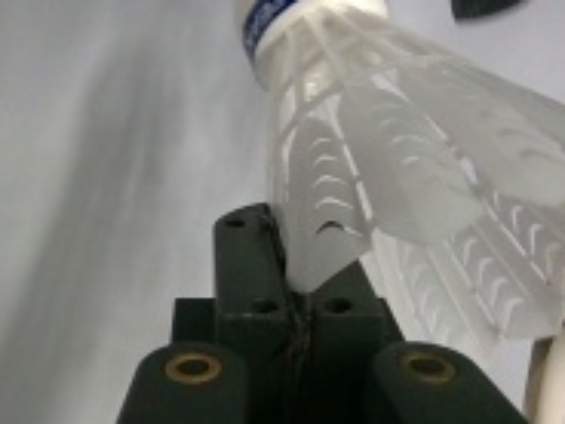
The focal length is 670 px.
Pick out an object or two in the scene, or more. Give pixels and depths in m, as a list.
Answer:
- shuttlecock (416, 161): 0.086 m

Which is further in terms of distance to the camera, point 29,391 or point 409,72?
point 29,391

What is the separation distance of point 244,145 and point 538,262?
106 millimetres

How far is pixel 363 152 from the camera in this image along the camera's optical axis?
88mm

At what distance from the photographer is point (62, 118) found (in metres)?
0.172

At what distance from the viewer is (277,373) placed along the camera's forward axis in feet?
0.271

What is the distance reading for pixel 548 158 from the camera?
85 mm

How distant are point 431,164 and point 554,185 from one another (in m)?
0.015

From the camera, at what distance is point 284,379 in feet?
0.271

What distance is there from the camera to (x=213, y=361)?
7.5 cm

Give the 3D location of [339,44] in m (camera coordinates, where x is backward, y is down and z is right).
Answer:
(-0.092, -0.022, 0.007)

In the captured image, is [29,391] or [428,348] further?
[29,391]

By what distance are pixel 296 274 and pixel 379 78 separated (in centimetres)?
2.8

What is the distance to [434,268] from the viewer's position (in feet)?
0.356

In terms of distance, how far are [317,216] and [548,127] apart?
1.18 inches

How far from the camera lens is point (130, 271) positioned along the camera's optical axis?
17.1 cm

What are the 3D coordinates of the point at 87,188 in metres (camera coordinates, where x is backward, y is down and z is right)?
(-0.171, -0.006, -0.051)

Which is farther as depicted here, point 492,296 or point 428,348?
point 492,296
